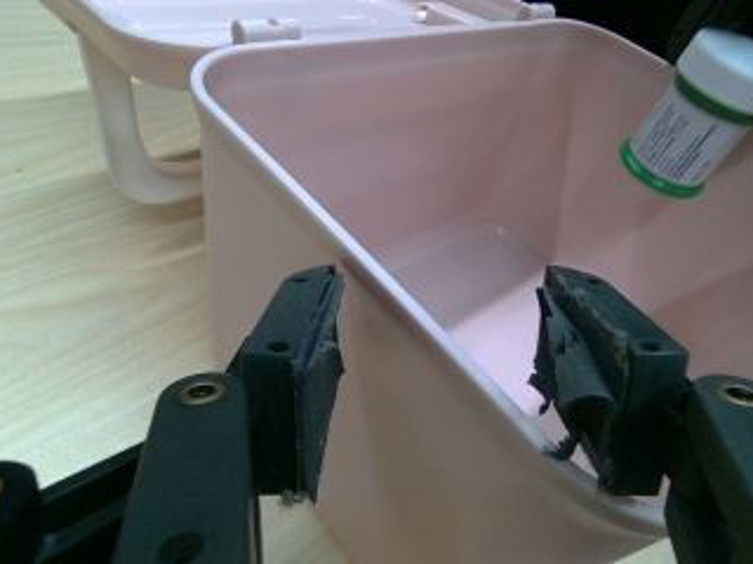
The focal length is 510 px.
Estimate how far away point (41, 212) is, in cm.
25.0
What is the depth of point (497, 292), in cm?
29.0
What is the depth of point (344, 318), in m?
0.104
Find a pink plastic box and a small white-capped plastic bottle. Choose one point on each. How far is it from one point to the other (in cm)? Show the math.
Pink plastic box: at (412, 163), depth ~ 24.7 cm
Small white-capped plastic bottle: at (732, 74), depth ~ 17.5 cm
Gap in the image plane ~ 11.0 cm
Depth gap = 24.7 - 17.5 = 7.2 cm
Straight-line distance = sqrt(gap in the image plane**2 + depth gap**2) = sqrt(11.0**2 + 7.2**2) = 13.1 cm
